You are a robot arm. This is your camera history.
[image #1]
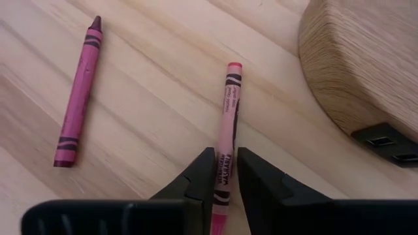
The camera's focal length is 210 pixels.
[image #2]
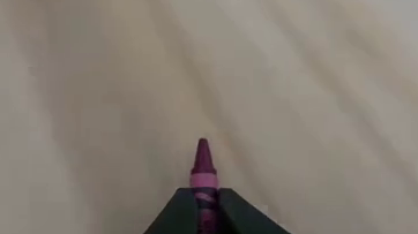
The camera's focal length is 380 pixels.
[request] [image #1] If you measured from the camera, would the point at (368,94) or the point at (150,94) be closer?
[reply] point at (368,94)
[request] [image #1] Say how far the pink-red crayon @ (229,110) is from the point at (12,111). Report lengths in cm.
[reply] 11.6
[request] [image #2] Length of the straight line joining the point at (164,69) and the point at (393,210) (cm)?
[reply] 8.2
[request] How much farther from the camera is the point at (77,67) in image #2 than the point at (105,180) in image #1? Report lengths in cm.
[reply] 2.3
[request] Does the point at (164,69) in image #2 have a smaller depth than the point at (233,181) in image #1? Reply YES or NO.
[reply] NO
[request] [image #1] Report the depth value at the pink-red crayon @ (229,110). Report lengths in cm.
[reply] 10.8
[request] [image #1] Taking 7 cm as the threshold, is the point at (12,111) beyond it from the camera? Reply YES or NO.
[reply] YES
